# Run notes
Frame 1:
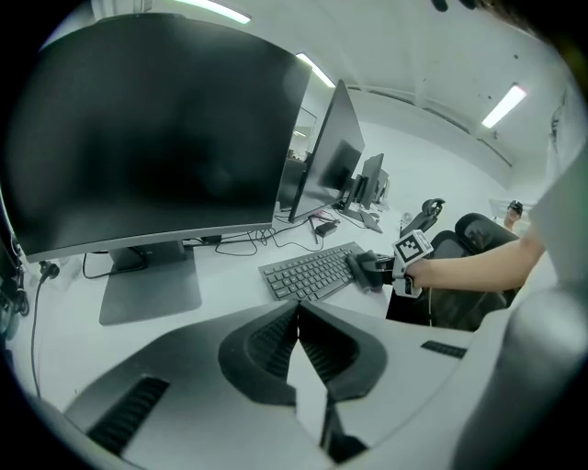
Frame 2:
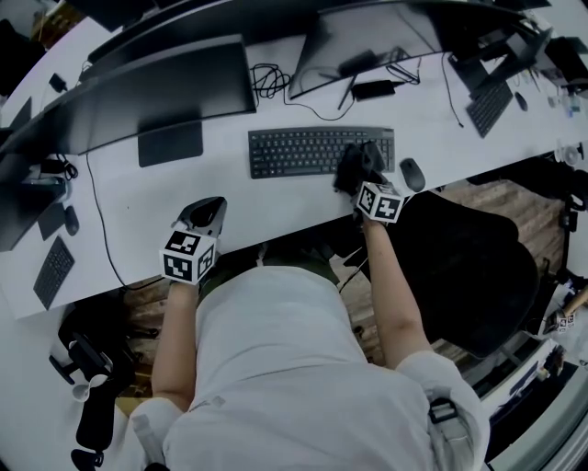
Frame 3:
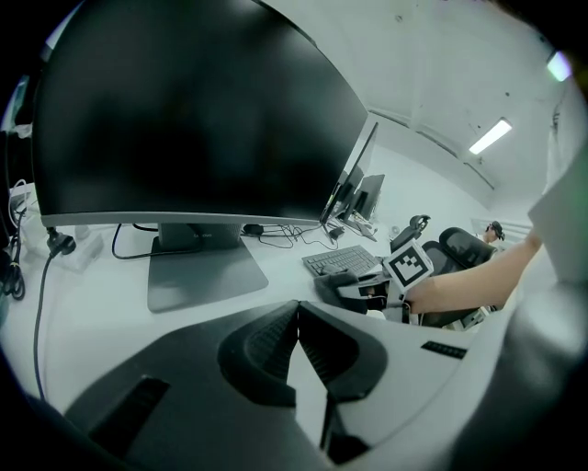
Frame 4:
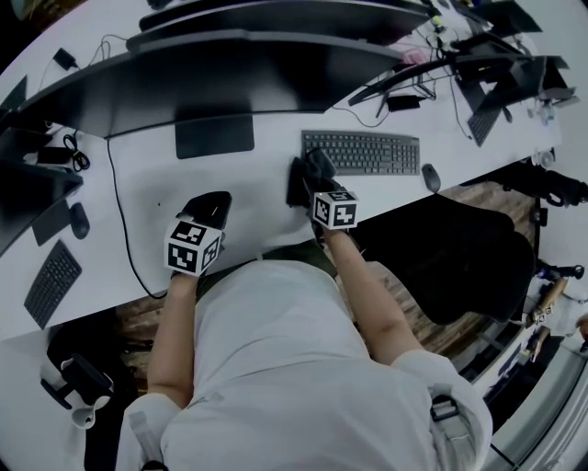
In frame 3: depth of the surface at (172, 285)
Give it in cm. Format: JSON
{"estimate_cm": 17.5}

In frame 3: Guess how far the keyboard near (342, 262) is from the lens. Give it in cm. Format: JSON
{"estimate_cm": 45.1}

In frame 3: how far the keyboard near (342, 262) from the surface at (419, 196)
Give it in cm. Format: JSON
{"estimate_cm": 405.0}

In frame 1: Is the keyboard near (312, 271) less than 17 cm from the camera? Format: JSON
{"estimate": false}

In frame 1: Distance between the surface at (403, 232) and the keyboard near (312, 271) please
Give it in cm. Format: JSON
{"estimate_cm": 110.4}

